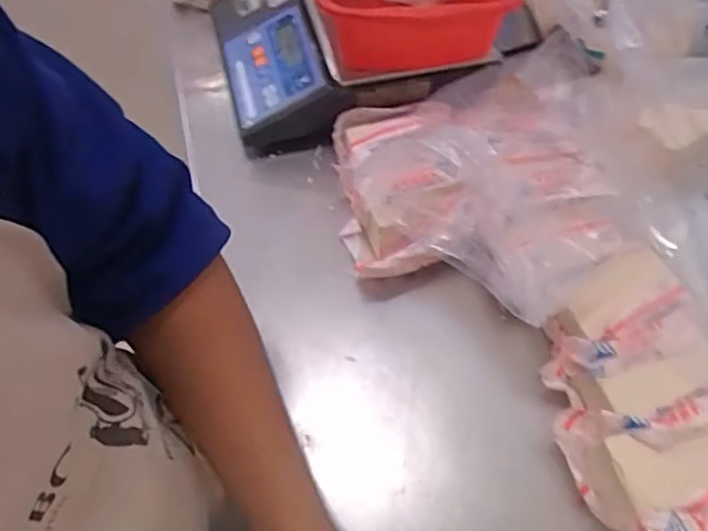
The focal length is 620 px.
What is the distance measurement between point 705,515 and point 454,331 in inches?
10.60

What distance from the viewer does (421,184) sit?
65.0 centimetres

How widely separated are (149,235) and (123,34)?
2.074ft

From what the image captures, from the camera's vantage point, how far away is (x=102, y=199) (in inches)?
14.48

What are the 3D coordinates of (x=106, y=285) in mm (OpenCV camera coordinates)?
(-140, 11, 372)

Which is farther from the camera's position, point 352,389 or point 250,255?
point 250,255

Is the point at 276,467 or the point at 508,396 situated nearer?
the point at 276,467

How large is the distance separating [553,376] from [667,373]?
0.10 m

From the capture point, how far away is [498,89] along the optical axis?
71.1cm

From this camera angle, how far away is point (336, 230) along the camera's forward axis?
27.56 inches

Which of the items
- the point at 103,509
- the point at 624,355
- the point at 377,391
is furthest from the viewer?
the point at 377,391

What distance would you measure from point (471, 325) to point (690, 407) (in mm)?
216

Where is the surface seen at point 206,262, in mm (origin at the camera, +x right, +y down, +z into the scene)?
(-101, -2, 445)

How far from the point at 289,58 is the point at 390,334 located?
360 mm

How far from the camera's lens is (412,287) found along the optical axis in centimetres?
66.5

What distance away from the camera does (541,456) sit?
572 mm

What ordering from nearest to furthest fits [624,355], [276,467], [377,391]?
[276,467] → [624,355] → [377,391]

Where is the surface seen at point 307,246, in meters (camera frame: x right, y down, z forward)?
(-0.049, -0.021, 0.692)

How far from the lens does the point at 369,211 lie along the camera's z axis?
2.069ft

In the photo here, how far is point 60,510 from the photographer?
31.3 cm

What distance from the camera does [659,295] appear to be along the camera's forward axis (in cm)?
56.4

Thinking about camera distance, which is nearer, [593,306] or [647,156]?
[593,306]

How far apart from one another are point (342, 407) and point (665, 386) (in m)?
0.29
